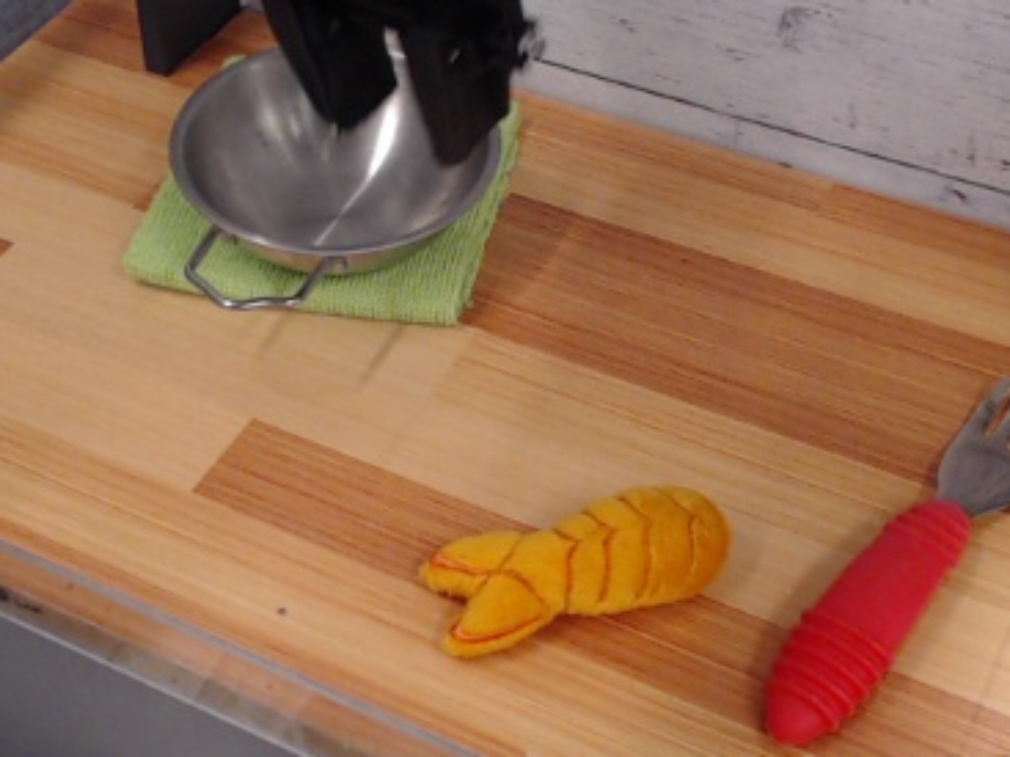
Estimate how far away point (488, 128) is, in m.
0.463
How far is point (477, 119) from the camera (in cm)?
45.7
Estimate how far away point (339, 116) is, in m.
0.481
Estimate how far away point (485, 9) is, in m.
0.427
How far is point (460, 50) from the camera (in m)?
0.426
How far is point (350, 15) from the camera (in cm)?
45.1
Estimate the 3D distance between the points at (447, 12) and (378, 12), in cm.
2.8
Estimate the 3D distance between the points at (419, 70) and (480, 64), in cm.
1.6
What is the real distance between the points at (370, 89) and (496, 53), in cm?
7.4
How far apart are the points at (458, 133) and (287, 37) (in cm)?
5.8
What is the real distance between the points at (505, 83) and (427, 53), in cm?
3.7
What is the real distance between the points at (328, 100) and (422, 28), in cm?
6.1
